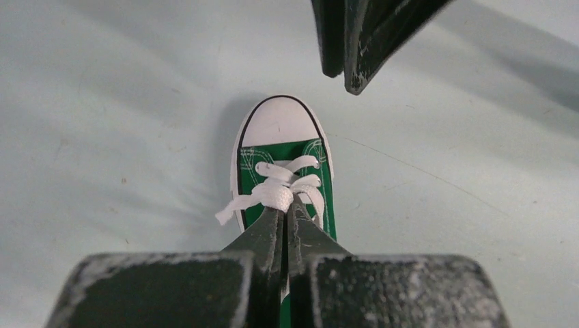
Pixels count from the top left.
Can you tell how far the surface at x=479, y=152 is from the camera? 12.7 inches
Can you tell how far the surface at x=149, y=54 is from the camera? 12.6 inches
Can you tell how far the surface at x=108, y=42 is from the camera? 12.6 inches
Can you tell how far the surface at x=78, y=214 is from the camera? 10.4 inches
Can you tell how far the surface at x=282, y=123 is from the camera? 10.3 inches
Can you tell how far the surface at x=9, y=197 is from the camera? 10.4 inches
